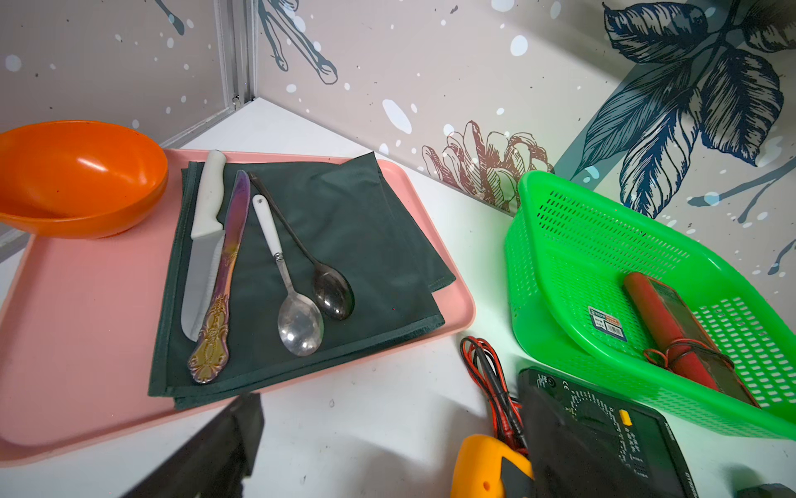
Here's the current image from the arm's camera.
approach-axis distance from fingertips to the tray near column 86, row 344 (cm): 8.4
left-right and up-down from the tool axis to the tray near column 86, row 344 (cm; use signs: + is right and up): [-21.8, -6.2]
